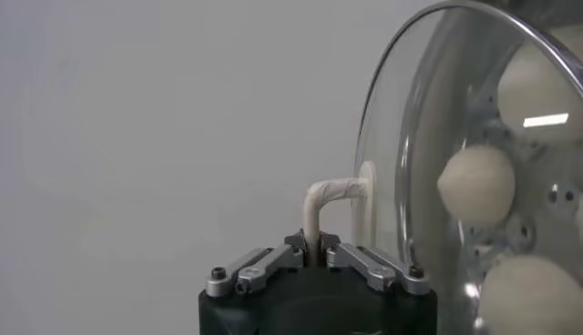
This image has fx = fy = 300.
the spot at (123, 107) camera distance (centimeters)	51.7
the spot at (540, 59) ↔ the spot at (292, 174) distance (centimeters)	39.3
farthest of the spot at (540, 59) and the spot at (391, 26)	spot at (391, 26)
the spot at (219, 205) depth value (centimeters)	53.6
the spot at (318, 79) distance from viewpoint (centimeters)	53.7
camera depth of the spot at (292, 174) (centimeters)	54.0
range to the spot at (239, 29) (centimeters)	51.9
